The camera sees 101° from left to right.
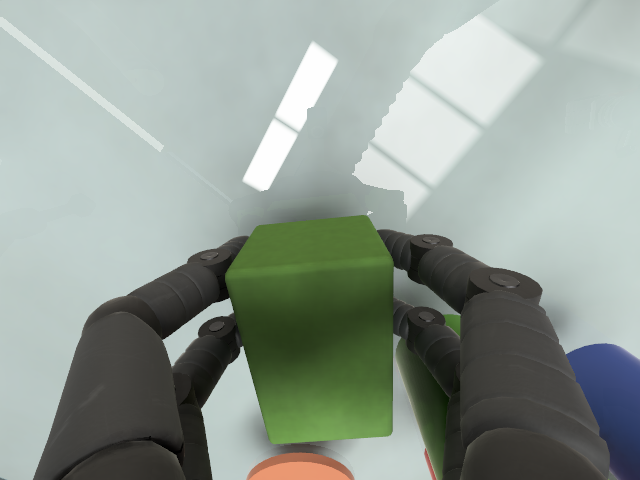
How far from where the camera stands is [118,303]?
0.243 feet

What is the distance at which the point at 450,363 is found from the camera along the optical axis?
0.317ft

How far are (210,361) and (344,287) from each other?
0.205ft

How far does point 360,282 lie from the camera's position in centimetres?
8.7

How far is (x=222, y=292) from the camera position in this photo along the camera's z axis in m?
0.101

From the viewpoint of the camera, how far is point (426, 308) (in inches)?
4.92

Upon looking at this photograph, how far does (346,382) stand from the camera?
0.104m

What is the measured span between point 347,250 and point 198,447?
7.3 cm

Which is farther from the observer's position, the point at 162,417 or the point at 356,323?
the point at 356,323

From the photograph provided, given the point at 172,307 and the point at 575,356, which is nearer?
the point at 172,307

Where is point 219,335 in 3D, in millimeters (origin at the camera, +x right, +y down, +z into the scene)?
(-43, 41, 115)

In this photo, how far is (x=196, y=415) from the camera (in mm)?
86

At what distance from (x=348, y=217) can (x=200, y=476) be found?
0.102 m

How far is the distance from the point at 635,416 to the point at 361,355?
0.488 feet

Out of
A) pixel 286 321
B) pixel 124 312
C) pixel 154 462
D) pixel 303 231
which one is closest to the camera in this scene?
pixel 154 462

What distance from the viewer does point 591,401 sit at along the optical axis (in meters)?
0.146

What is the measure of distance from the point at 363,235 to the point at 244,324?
0.055 meters

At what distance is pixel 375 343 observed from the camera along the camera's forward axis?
0.097 meters

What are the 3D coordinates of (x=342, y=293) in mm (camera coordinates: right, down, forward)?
(8, 18, 89)

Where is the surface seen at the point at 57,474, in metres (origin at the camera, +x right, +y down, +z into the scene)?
(-0.036, 0.032, 0.036)

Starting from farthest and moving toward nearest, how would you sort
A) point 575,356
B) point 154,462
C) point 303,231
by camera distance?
point 575,356 > point 303,231 > point 154,462

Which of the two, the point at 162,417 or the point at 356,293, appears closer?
the point at 162,417

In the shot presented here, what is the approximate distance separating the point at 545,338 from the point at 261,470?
0.748 ft
